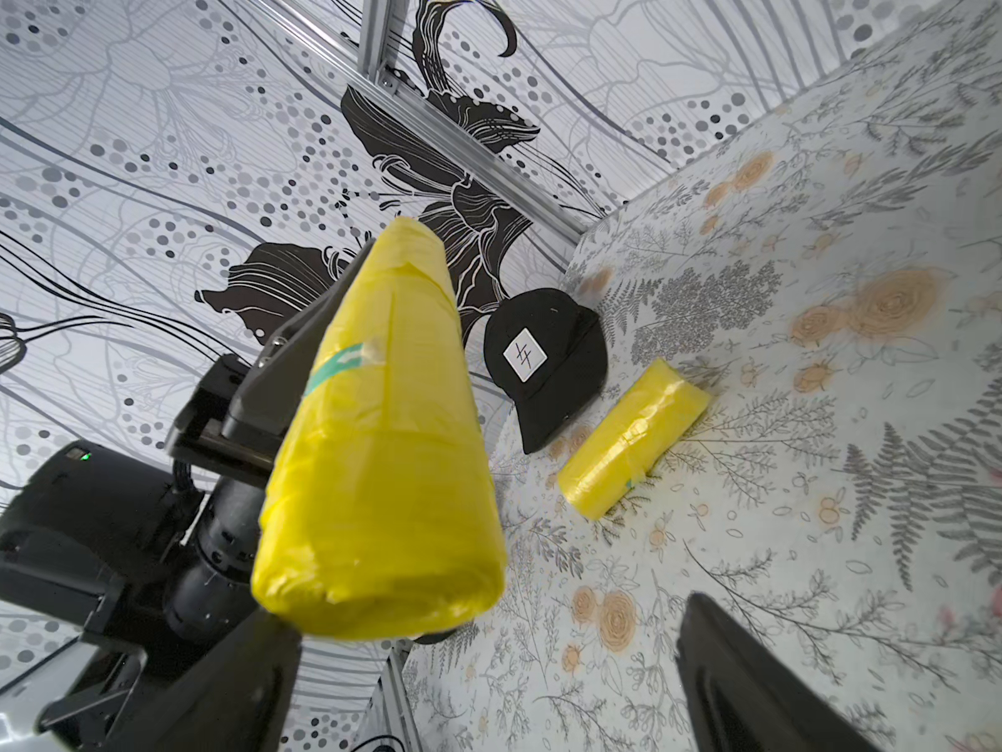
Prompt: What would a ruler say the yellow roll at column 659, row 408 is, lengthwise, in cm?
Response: 13.3 centimetres

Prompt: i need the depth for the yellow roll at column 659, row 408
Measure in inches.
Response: 12.7 inches

